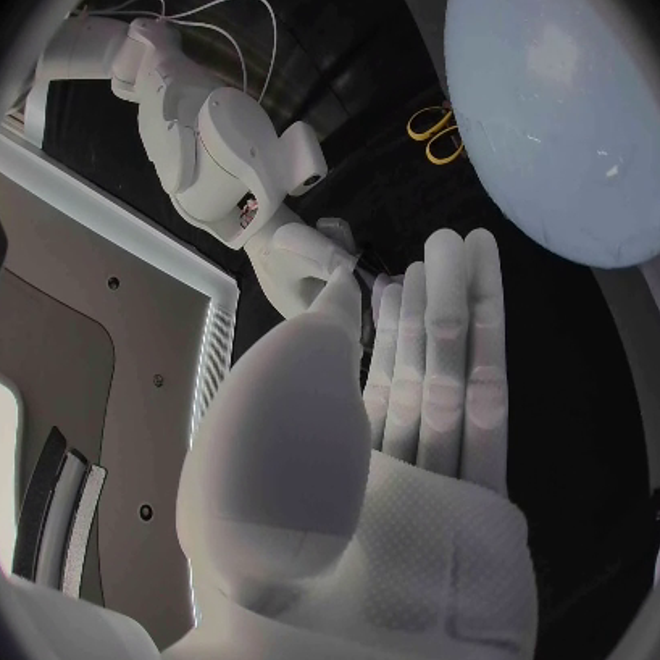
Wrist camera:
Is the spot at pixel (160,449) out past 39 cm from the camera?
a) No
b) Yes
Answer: b) Yes
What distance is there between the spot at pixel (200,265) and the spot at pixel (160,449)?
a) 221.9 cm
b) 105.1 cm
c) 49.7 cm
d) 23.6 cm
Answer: b) 105.1 cm
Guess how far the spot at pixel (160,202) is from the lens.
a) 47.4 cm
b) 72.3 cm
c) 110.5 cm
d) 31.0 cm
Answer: c) 110.5 cm
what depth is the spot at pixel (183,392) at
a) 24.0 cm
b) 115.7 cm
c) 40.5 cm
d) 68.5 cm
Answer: b) 115.7 cm
